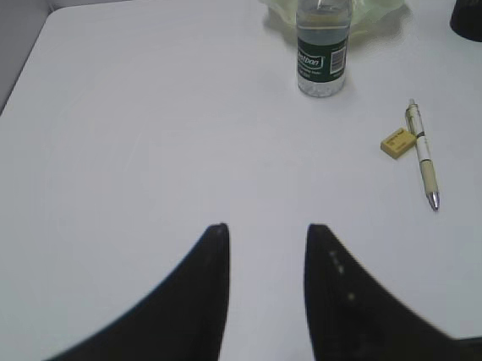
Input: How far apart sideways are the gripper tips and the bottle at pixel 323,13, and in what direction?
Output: right by 2.5 inches
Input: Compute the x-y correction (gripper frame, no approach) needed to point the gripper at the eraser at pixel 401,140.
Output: right by 5.8 inches, down by 3.2 inches
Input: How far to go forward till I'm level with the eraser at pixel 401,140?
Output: around 12.3 inches
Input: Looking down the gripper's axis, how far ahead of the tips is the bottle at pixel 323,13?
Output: around 13.8 inches
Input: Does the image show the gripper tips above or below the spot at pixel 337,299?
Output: above
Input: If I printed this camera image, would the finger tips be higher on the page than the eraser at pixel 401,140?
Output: no
